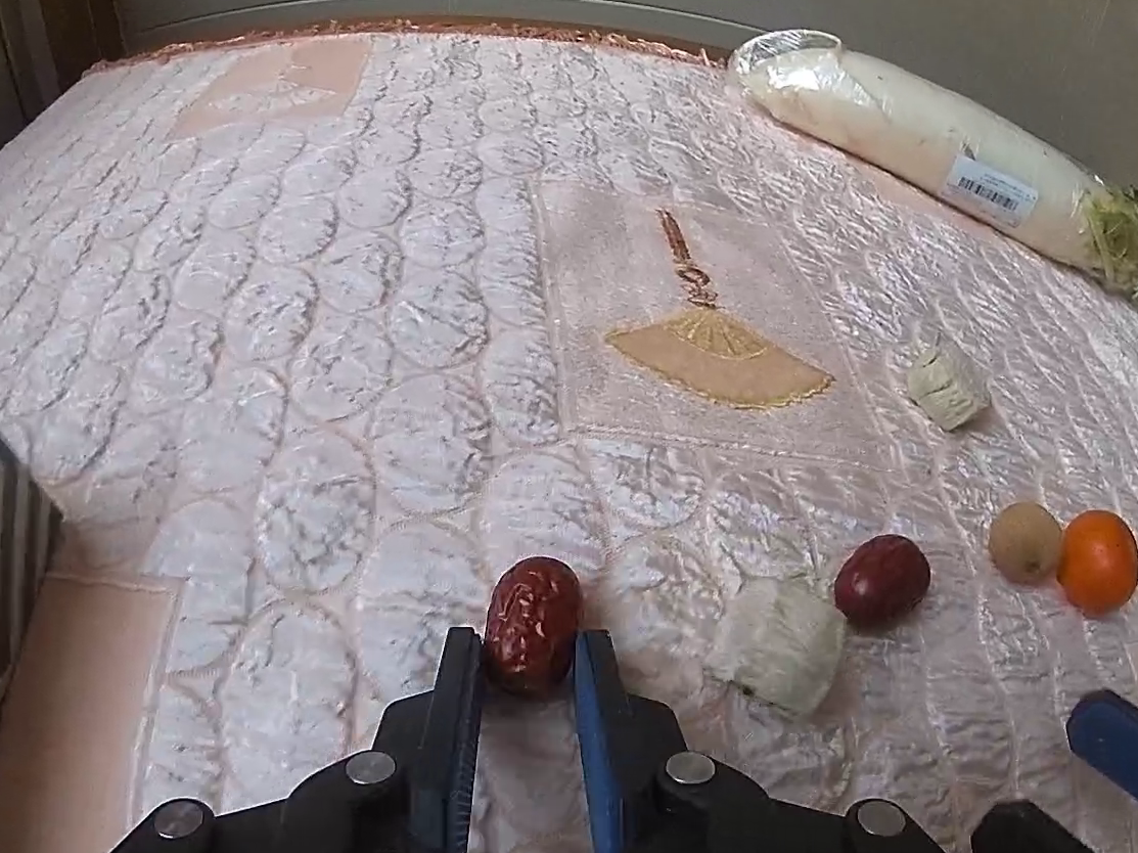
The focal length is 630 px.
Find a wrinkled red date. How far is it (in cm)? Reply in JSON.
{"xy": [534, 611], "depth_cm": 12.1}
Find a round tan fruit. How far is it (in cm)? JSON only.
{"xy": [1022, 541], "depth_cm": 14.2}
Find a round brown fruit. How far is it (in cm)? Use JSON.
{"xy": [880, 583], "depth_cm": 13.2}
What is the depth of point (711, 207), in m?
0.240
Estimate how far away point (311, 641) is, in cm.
12.8
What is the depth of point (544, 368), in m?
0.177
